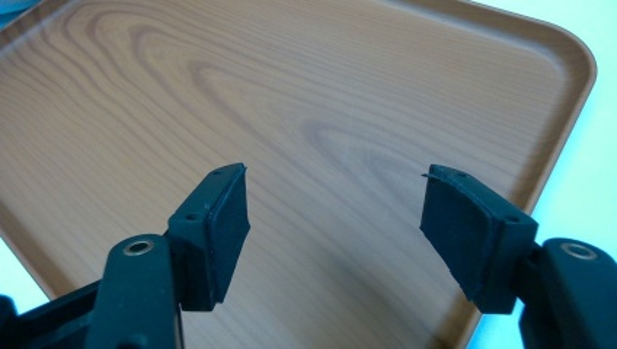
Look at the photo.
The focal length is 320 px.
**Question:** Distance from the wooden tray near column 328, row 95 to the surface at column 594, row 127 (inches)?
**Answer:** 5.4 inches

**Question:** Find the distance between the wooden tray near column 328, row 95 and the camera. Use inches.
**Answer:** 7.4 inches

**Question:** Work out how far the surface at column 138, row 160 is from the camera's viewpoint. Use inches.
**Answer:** 7.3 inches

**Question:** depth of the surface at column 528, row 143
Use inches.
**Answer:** 6.2 inches

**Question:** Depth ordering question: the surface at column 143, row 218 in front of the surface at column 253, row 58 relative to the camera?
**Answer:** yes

